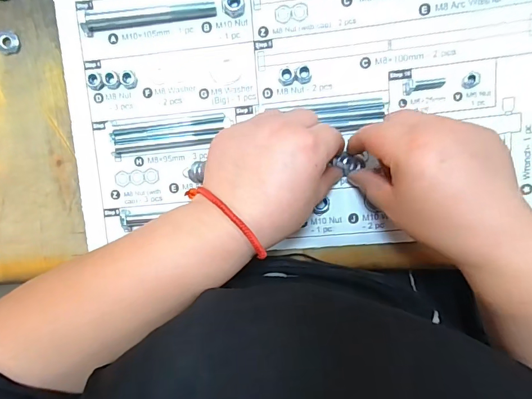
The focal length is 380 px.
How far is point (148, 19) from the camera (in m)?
0.309
